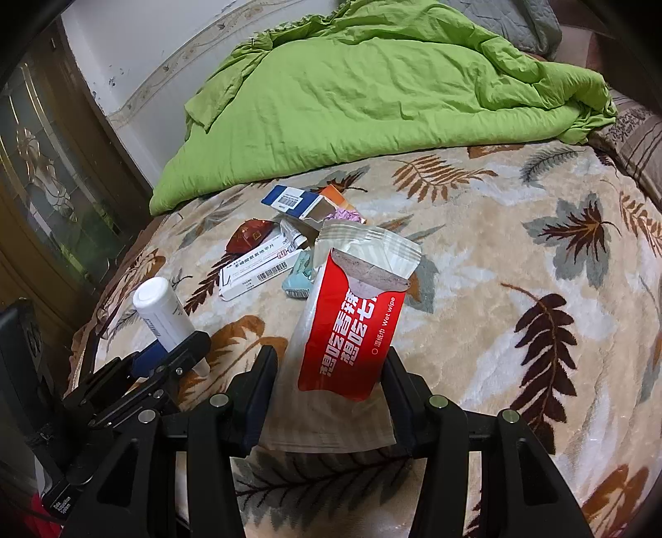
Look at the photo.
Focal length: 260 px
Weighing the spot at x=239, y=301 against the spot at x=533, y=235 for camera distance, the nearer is the spot at x=533, y=235.
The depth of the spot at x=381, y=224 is 11.1 inches.
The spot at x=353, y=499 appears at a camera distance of 4.5 inches.
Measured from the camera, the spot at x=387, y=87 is 15.3 inches away.
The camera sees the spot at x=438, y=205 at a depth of 10.5 inches.
